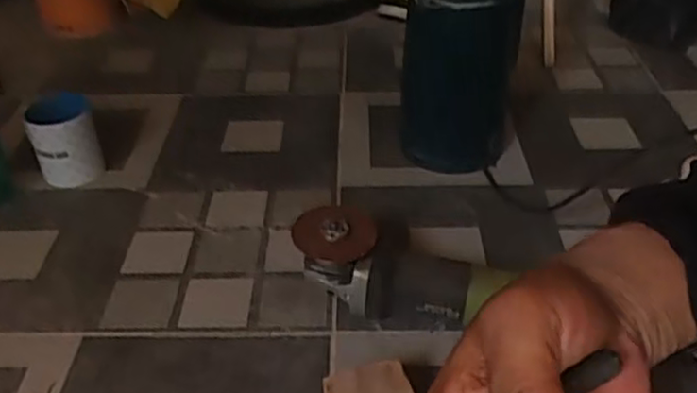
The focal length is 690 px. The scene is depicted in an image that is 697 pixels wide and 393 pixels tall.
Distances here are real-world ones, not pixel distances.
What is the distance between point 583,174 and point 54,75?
1039mm

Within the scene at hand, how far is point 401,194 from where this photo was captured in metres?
0.903

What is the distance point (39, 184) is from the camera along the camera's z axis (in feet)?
3.149

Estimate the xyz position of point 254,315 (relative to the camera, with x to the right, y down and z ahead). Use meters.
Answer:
(-0.099, 0.125, 0.732)

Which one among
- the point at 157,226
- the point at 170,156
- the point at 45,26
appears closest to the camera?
the point at 157,226

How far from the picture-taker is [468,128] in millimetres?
1065

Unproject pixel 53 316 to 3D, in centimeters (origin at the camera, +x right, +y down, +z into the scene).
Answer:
(-32.2, 13.1, 75.6)

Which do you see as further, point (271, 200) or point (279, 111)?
point (279, 111)

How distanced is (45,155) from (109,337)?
332 millimetres

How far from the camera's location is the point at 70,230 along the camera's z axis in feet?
2.808

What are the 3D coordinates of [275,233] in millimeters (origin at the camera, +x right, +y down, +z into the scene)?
(-89, 45, 842)

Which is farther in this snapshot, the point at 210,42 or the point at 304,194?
the point at 210,42

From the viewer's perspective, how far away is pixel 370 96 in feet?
3.629

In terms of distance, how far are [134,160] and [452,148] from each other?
0.486 m

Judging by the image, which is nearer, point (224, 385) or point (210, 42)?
point (224, 385)

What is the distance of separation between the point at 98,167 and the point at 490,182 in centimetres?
53.1

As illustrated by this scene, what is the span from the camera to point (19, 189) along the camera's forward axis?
0.945m

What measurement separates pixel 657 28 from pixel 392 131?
54.4 cm

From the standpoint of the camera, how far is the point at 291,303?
739mm

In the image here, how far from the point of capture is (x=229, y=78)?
50.08 inches

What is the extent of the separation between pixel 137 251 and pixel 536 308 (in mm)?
665

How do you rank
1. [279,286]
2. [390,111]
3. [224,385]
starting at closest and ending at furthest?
[224,385], [279,286], [390,111]

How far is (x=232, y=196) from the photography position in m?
0.913
